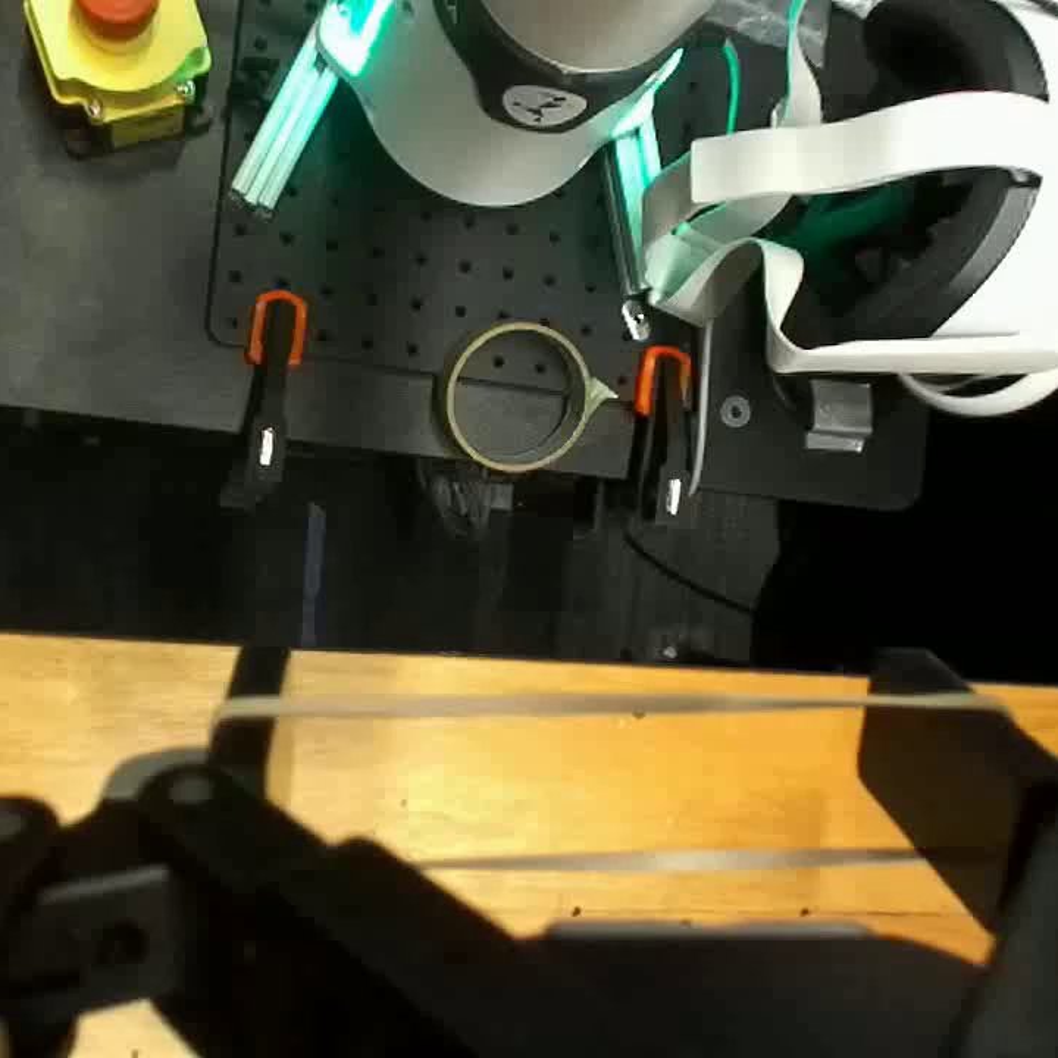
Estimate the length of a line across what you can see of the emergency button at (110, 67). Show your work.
True size ≈ 8.2 cm
Edges: (46, 81), (207, 48)
Apparent size = √((207 − 46)² + (81 − 48)²) = 164 px
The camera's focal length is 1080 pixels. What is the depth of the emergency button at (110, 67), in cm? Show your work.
Distance = focal length × true size / apparent size = 1080 × 8.2 / 164 = 54.0 cm
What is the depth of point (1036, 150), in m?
0.458
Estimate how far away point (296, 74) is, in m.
0.575
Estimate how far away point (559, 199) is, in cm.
63.8
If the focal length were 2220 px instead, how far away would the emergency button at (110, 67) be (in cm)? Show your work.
Distance = focal length × true size / apparent size = 2220 × 8.2 / 164 = 111.0 cm
